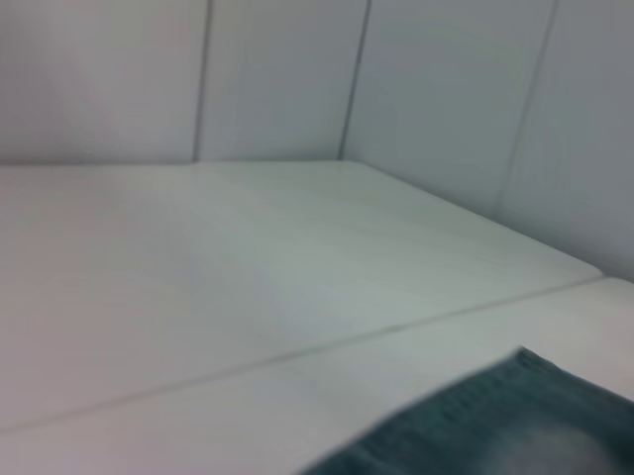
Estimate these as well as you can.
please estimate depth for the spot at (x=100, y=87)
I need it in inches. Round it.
Around 36 in.
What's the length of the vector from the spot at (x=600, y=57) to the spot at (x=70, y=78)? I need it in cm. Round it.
~80 cm
